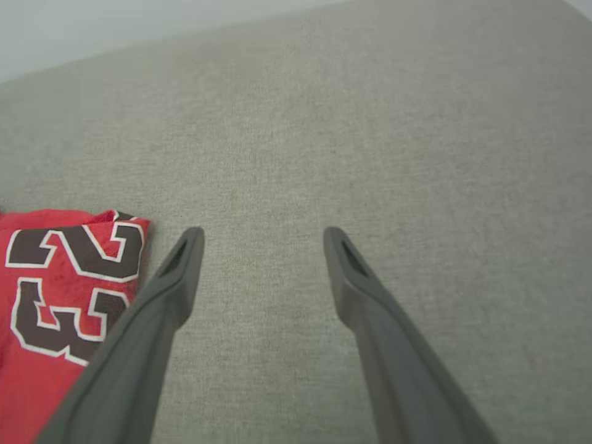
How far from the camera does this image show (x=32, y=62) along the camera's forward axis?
0.547 metres

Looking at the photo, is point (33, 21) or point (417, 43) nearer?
point (417, 43)

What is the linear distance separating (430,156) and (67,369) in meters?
0.262

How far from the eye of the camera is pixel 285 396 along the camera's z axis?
6.35 inches

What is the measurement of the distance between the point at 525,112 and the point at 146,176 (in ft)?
0.960

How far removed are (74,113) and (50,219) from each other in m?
0.154

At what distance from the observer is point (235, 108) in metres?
0.264

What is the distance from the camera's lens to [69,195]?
23.2 centimetres

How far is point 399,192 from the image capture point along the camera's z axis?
20.7 centimetres

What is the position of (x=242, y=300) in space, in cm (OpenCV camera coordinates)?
(-3.3, 4.8, 18.2)

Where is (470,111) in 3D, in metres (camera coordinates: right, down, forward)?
(0.130, -0.083, 0.239)

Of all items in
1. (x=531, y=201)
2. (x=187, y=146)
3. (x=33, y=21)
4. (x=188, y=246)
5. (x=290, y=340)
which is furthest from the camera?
(x=33, y=21)

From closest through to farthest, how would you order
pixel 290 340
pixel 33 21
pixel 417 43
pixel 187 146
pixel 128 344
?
pixel 128 344 → pixel 290 340 → pixel 187 146 → pixel 417 43 → pixel 33 21

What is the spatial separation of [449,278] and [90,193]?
26.6 cm

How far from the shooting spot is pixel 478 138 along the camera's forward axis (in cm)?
22.5

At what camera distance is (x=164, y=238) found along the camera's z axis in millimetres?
202

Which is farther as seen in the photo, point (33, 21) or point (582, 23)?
point (33, 21)

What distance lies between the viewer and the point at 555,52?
0.897ft

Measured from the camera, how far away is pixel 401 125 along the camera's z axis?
9.29 inches

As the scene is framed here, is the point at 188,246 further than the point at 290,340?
No

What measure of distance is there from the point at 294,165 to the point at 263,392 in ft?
0.488

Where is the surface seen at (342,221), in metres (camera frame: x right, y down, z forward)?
(0.030, -0.001, 0.200)

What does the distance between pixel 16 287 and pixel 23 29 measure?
63.3 cm
